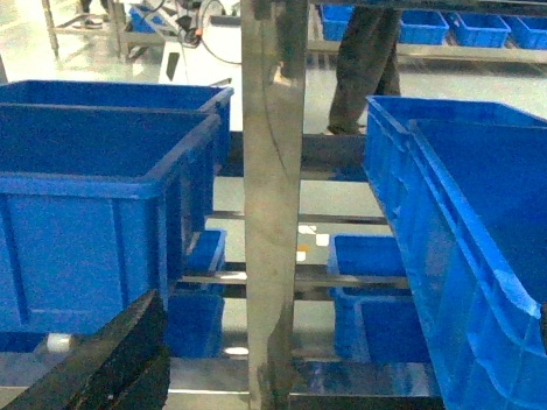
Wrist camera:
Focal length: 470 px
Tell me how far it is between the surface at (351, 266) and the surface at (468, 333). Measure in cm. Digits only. 83
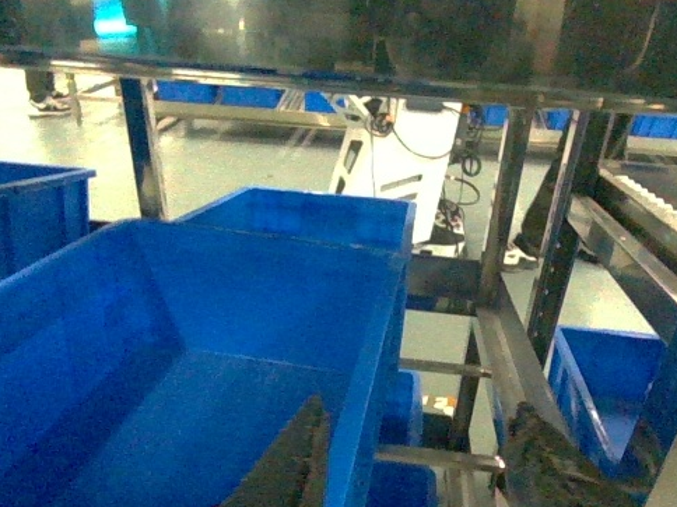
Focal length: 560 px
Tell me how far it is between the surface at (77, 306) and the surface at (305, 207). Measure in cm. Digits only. 56
